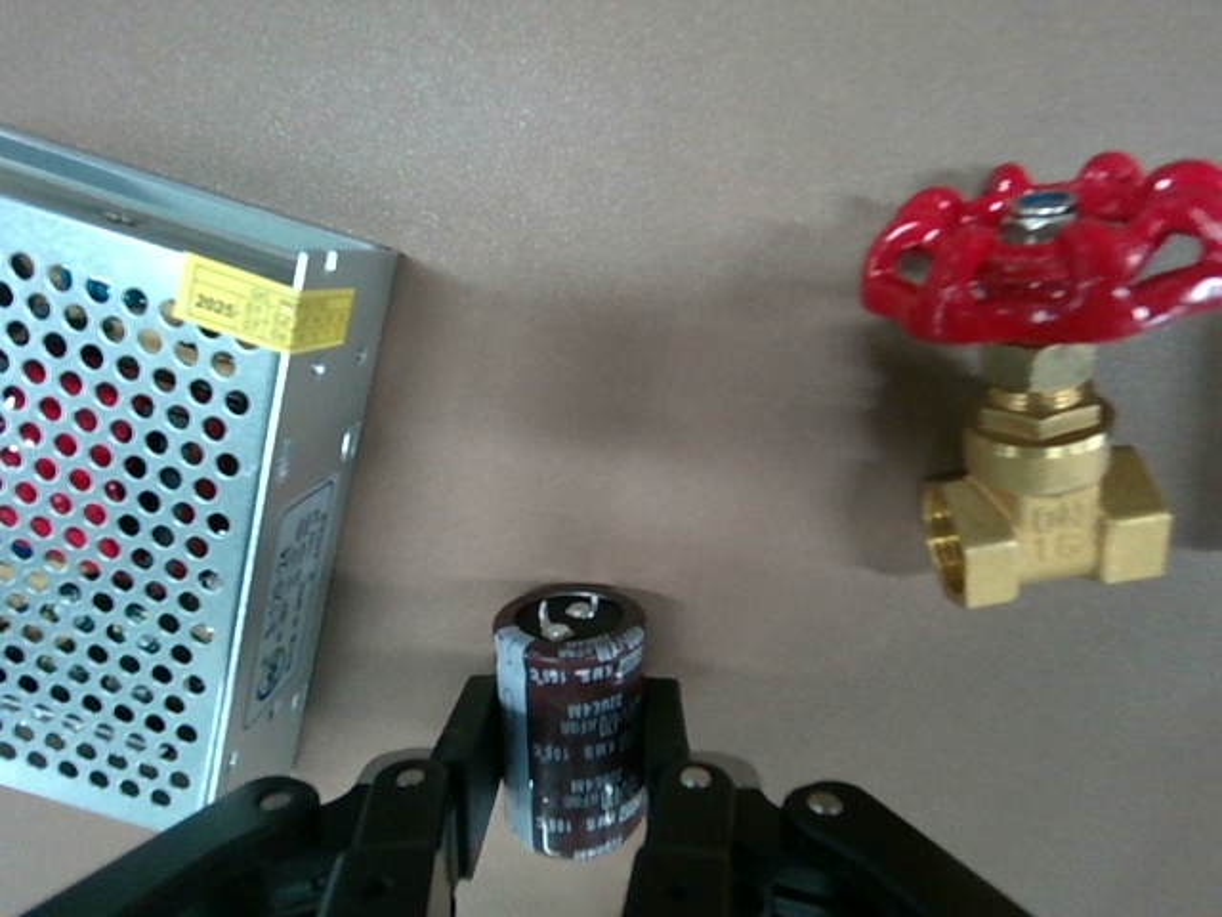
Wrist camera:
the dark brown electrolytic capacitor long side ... 2.1 inches
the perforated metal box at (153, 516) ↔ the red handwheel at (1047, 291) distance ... 5.5 inches
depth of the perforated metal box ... 4.8 inches
